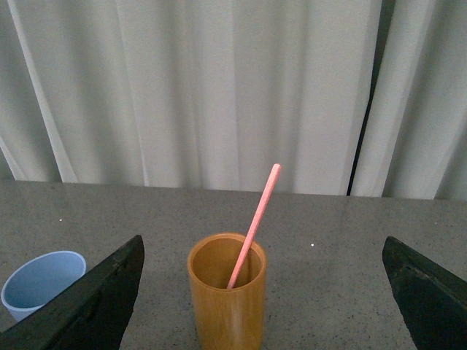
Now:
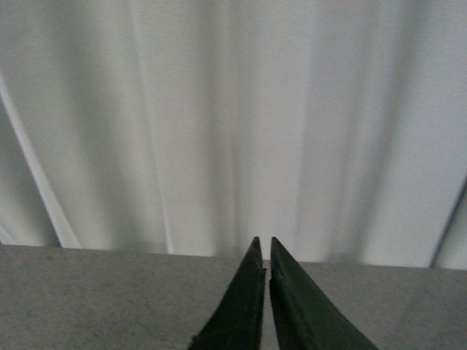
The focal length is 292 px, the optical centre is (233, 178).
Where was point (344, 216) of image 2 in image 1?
[276, 152]
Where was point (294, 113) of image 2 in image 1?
[229, 66]
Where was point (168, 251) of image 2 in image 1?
[145, 183]
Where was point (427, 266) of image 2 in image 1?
[342, 193]
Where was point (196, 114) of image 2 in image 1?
[162, 68]
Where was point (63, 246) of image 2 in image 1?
[63, 180]
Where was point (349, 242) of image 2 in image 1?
[283, 175]
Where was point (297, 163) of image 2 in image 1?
[235, 105]
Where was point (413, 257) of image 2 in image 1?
[329, 185]
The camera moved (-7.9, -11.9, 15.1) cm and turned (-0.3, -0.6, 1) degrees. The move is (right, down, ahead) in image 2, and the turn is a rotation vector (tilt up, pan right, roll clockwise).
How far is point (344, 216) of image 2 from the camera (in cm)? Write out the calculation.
Same point in image 1: (276, 152)
Lens distortion: small
Without the rotation = (276, 152) rotated by (0.3, 0.6, -1) degrees = (279, 150)
Shift in y = 150 - 216 = -66 px
Pixels from centre = 150 - 178 = -28 px
Depth = (focal length × move down - pixels from centre × move ahead) / shift = (292 × (-11.9) - (-28) × 15.1) / (-66) = (-3474.8 - (-422.8)) / (-66) = -3052 / (-66) = 46.2 cm
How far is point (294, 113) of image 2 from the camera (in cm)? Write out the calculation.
Same point in image 1: (229, 66)
Lens distortion: small
Without the rotation = (229, 66) rotated by (0.3, 0.6, -1) degrees = (230, 64)
Shift in x = 230 - 294 = -64 px
Pixels from centre = 230 - 233 = -3 px
Depth = (focal length × move right - pixels from centre × move ahead) / shift = (292 × (-7.9) - (-3) × 15.1) / (-64) = (-2306.8 - (-45.3)) / (-64) = -2261.5 / (-64) = 35.3 cm
